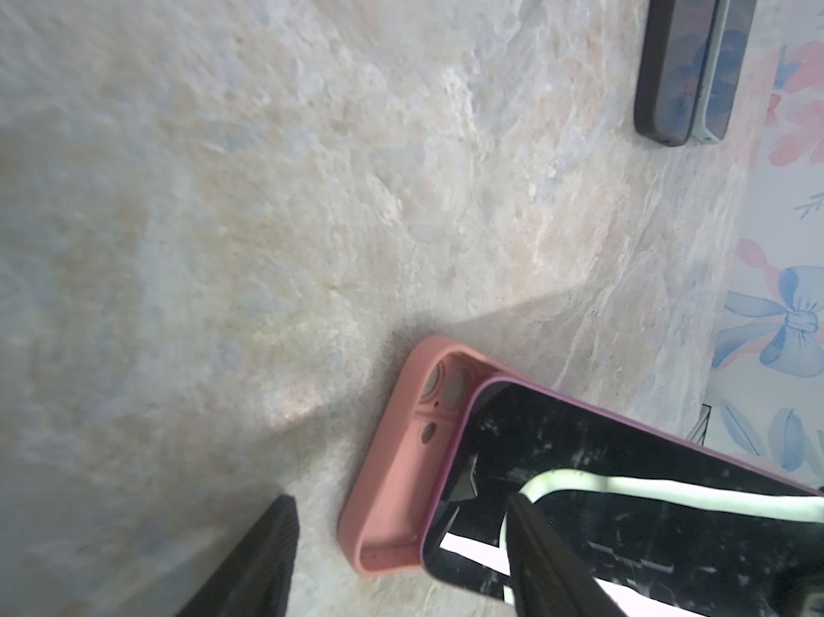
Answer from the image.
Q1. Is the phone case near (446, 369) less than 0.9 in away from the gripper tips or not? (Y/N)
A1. N

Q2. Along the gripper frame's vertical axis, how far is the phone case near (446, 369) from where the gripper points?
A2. 0.8 in up

